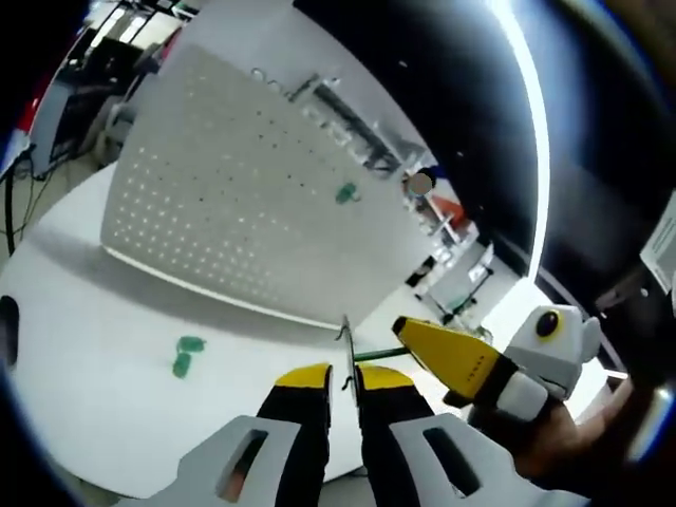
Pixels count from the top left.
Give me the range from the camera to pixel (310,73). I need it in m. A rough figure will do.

2.00

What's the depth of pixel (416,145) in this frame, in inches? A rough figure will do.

111

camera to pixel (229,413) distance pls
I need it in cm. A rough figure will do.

24

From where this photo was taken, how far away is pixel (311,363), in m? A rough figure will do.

0.45

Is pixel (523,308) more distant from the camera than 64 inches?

yes

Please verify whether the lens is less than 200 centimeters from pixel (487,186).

no

